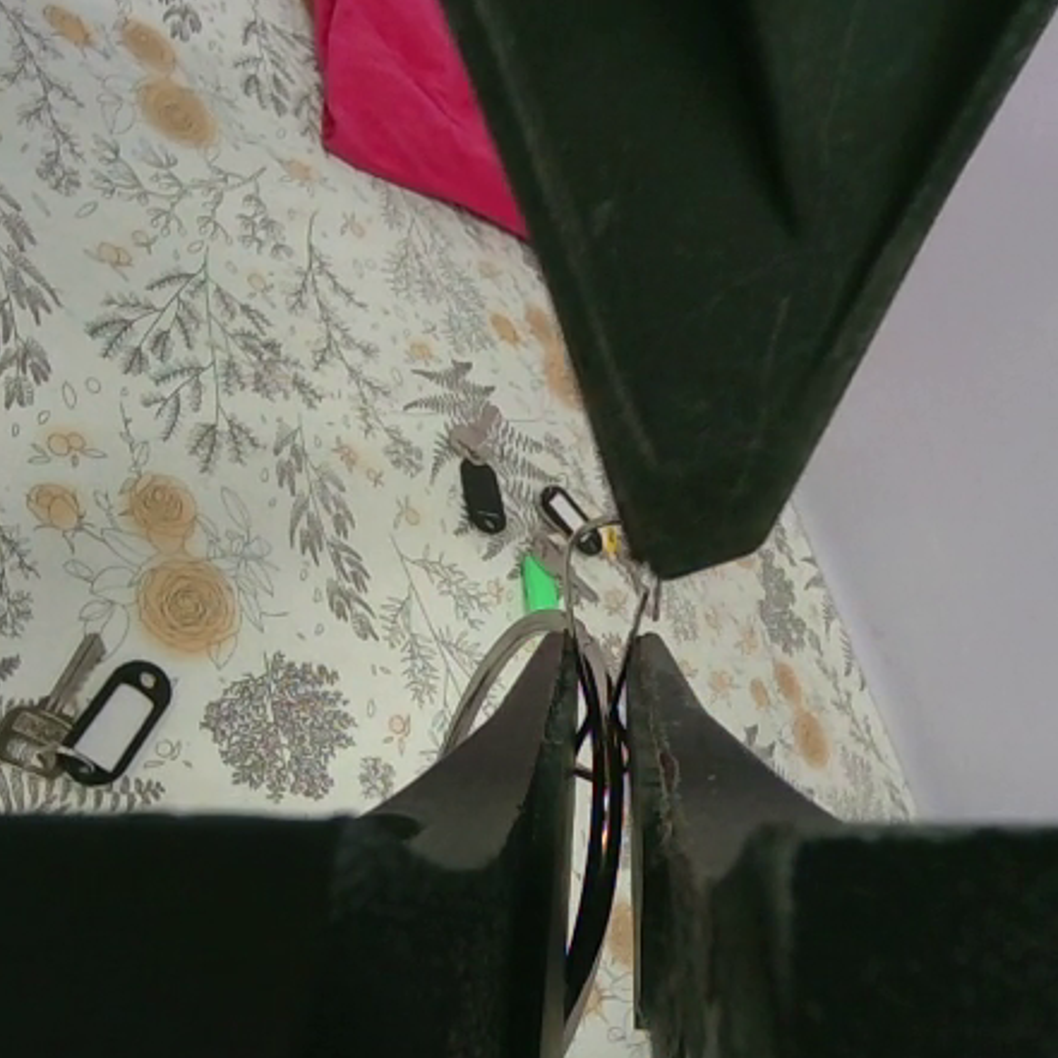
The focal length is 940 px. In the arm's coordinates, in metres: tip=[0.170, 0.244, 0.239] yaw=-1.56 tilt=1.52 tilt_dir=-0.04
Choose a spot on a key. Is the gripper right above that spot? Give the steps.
Key: pixel (29, 737)
Spot straight below the gripper: (82, 914)
Gap right in the picture ≈ -0.032 m
Gap up in the picture ≈ 0.048 m
Picture right, in the arm's axes = (cos(yaw), sin(yaw)) = (cos(-1.56), sin(-1.56)) = (0.011, -1.000)
Picture up, in the arm's axes = (-sin(yaw), cos(yaw)) = (1.000, 0.011)
Move = gap right × picture right + gap up × picture up = -0.032 × (0.011, -1.000) + 0.048 × (1.000, 0.011) = (0.048, 0.033) m
New position = tip + move = (0.170, 0.244) + (0.048, 0.033) = (0.218, 0.277) m
Length of the move = √(0.048² + 0.033²) = 0.058 m
Lined up (within 0.02 m)? 0.058 ≥ 0.02, so no
